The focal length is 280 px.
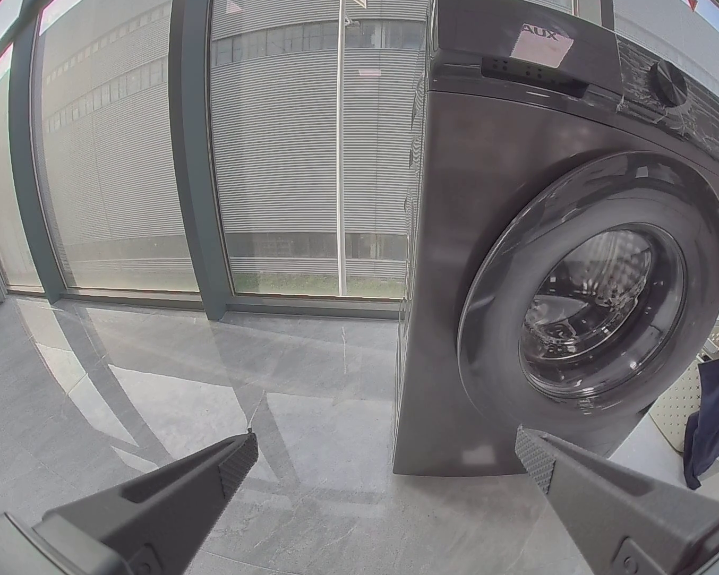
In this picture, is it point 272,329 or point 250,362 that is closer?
point 250,362

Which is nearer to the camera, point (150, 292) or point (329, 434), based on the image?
point (329, 434)

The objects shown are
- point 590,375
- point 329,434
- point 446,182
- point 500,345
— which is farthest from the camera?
point 329,434

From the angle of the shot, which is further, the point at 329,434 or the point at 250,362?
the point at 250,362

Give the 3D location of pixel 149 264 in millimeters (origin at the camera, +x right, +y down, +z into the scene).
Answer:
(-1076, -123, 1233)

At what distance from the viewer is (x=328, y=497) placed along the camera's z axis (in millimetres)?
523

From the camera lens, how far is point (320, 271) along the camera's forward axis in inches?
47.01

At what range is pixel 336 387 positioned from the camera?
835 mm

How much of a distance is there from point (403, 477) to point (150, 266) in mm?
1463

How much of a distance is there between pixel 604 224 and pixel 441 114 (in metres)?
0.23

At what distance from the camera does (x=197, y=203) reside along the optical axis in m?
0.99

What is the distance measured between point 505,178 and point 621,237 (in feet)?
0.74

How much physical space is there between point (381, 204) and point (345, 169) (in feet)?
0.62

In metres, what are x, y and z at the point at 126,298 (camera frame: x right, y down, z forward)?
(-1.282, 0.047, 1.271)

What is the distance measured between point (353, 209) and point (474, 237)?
81.3 cm

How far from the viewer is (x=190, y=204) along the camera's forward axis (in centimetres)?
95.9

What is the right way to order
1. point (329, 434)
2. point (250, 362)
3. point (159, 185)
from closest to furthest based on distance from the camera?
point (329, 434) < point (250, 362) < point (159, 185)

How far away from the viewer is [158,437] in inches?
24.74

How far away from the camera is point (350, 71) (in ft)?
2.73

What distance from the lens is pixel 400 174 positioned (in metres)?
0.98

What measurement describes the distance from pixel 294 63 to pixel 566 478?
3.954 feet

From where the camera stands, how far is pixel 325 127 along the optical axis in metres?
0.93

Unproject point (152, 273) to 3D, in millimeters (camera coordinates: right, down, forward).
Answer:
(-1075, -81, 1254)
